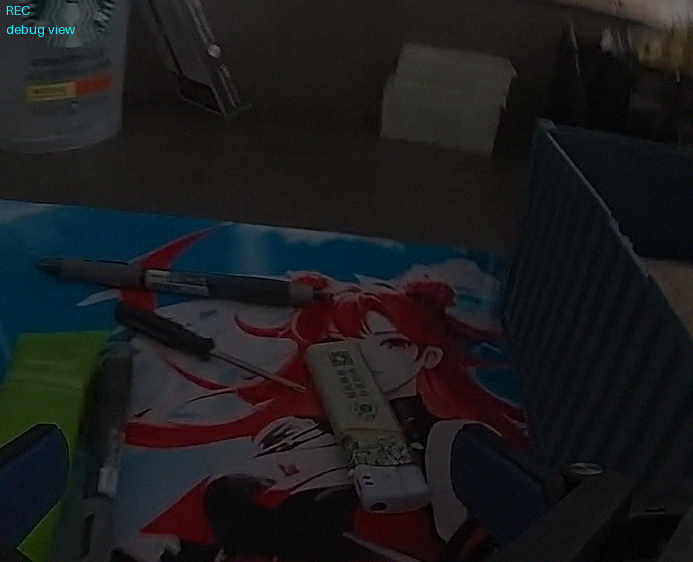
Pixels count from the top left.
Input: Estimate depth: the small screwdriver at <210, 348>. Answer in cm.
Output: 25
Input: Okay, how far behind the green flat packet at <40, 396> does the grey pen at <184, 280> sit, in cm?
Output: 8
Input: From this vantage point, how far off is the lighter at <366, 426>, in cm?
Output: 22
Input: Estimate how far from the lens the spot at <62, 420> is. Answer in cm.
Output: 20
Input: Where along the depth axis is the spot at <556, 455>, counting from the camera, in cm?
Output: 20
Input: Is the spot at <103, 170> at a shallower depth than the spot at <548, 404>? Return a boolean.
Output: False
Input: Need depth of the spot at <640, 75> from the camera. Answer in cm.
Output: 43
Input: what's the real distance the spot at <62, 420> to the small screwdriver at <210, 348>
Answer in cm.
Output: 7
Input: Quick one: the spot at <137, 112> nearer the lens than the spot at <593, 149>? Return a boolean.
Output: False
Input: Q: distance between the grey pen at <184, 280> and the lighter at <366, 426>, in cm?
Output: 12
